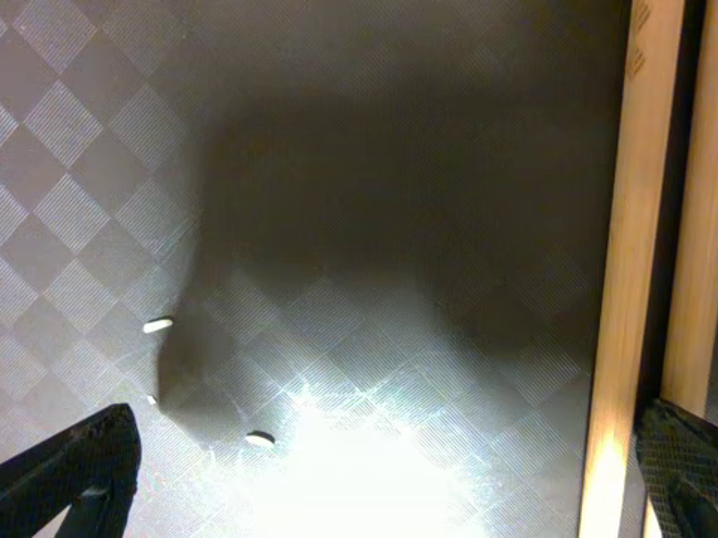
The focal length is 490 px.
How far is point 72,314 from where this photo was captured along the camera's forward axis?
0.353 ft

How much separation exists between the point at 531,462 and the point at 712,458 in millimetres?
39

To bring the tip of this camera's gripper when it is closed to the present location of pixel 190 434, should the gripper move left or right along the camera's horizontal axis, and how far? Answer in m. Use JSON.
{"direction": "left", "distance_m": 0.044}

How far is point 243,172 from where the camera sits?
9.4cm

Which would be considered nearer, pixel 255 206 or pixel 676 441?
pixel 676 441

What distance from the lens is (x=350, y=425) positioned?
0.104m

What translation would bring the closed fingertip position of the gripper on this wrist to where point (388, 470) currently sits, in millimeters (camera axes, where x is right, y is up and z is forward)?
(0, -9, 10)

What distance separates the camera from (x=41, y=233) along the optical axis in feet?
0.342

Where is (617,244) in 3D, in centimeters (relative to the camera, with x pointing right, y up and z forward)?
(4.7, 0.4, 8.5)

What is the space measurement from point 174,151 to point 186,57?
0.057 ft

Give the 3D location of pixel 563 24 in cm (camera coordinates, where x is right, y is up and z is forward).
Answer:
(3.5, 4.2, 8.0)

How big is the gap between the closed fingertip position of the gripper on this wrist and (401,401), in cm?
1.0

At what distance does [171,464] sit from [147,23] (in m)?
0.092

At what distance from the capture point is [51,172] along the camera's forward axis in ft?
0.330

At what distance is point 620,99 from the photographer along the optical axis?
82 mm

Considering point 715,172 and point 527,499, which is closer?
point 715,172

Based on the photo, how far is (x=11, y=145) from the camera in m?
0.100

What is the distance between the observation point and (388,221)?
93mm

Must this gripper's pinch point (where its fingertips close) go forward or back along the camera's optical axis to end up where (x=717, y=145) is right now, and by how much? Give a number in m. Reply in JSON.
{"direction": "back", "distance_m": 0.017}

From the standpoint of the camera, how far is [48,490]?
0.078m

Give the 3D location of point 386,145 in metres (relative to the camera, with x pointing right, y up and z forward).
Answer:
(0.005, 0.023, 0.089)

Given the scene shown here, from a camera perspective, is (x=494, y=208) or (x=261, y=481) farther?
(x=261, y=481)

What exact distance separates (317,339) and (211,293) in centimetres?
2.3

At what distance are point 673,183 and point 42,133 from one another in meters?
0.121

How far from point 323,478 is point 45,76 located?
3.90 inches
